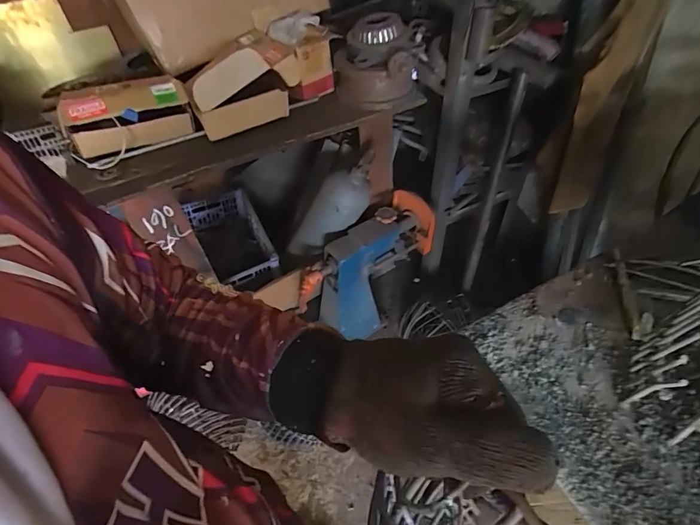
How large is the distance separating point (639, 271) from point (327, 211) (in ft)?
2.94

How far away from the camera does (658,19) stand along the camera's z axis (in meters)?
0.83

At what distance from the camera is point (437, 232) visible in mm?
1480

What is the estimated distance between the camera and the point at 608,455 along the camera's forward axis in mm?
390

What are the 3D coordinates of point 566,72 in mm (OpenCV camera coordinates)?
(546, -481, 1024)

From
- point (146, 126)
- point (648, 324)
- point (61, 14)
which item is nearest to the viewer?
point (648, 324)

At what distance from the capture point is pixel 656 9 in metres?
0.80

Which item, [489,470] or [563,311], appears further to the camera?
[563,311]

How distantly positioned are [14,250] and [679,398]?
57.0 cm

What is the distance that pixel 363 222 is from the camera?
126.6 centimetres

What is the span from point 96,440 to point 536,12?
1.46 metres

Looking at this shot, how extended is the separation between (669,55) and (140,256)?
1.27m

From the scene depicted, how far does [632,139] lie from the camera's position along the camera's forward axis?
3.413 ft

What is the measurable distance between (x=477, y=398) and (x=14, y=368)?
206 millimetres

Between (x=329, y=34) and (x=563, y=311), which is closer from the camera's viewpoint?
(x=563, y=311)

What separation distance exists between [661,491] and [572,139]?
3.063 feet

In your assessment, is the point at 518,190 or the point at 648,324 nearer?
the point at 648,324

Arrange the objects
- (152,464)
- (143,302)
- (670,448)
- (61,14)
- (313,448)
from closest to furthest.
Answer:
(152,464)
(143,302)
(670,448)
(313,448)
(61,14)

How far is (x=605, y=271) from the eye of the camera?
1.731 feet

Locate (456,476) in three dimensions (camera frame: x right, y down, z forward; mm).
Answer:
(52, 104, 197)

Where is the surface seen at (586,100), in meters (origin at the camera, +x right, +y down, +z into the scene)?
(0.567, -0.389, 0.973)

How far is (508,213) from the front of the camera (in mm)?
1632

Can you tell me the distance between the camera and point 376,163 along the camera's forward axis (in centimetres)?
123.9
